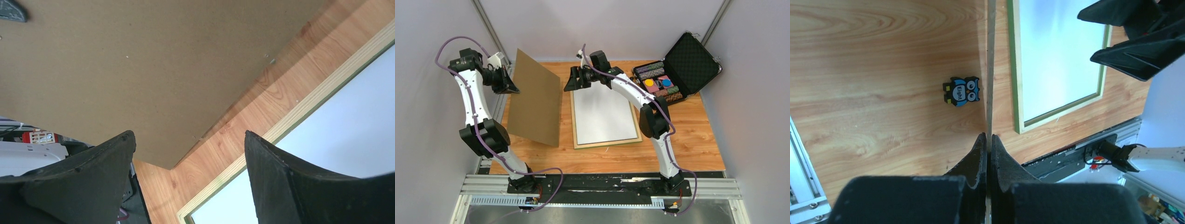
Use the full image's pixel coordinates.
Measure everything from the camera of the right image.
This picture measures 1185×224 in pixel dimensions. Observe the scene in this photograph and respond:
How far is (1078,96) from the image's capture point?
0.596 meters

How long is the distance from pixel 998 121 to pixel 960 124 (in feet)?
0.319

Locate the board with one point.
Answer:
[990, 70]

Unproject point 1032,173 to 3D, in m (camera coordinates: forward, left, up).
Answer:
(0.611, -0.125, -0.181)

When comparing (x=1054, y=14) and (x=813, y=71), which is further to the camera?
(x=1054, y=14)

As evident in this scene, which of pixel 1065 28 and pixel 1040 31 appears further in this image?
pixel 1065 28

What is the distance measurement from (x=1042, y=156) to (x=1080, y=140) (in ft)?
0.576

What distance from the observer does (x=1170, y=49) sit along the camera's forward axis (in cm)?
22.8

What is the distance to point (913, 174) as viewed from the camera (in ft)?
1.343

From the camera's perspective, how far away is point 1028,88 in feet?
1.596

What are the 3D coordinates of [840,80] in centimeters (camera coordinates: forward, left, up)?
(29.6, 22.4, 4.9)

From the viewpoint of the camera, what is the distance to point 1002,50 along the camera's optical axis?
1.378ft

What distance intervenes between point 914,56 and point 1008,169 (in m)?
0.312

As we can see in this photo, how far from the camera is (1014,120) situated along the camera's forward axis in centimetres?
50.1

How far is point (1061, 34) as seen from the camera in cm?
48.7

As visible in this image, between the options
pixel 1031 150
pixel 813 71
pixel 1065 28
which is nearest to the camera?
pixel 813 71

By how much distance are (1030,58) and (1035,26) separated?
0.069 meters

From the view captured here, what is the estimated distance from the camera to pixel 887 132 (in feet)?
1.166
